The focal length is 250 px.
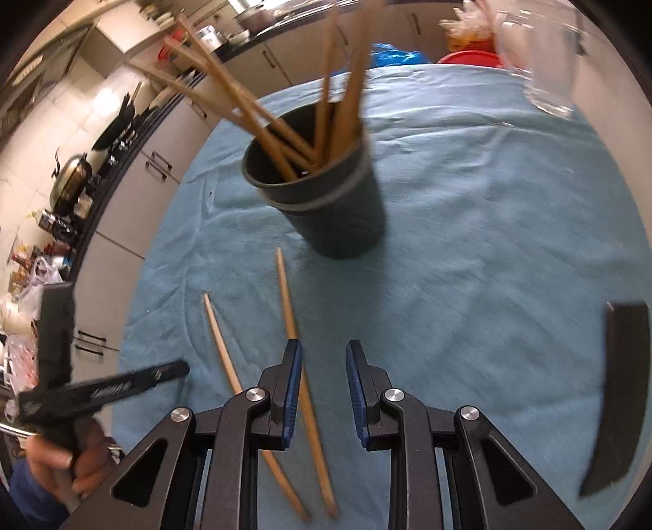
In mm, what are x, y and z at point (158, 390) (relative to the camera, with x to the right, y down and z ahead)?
(-196, 131, 234)

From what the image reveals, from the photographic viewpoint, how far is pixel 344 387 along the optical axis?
0.550 ft

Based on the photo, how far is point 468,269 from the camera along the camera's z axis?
0.163 meters

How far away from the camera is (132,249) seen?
30.78 inches

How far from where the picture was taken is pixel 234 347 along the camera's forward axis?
0.704 feet

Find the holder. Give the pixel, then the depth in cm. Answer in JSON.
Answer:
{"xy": [326, 203], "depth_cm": 13.5}

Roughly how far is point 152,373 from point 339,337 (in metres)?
0.162

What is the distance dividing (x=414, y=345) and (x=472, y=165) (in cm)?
17.6

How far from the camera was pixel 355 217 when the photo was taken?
15.9cm

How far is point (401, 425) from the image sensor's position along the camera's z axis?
0.065m

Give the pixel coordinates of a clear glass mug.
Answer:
(546, 69)

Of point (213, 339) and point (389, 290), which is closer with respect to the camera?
point (389, 290)

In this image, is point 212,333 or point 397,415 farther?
point 212,333

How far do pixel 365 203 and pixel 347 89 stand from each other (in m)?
0.073

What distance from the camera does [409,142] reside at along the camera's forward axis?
8.89 inches

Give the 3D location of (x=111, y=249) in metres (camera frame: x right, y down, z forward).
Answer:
(-0.791, -0.120, 0.688)

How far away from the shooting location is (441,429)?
0.064m

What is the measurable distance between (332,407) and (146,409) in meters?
0.253

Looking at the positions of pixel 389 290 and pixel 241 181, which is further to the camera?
pixel 241 181
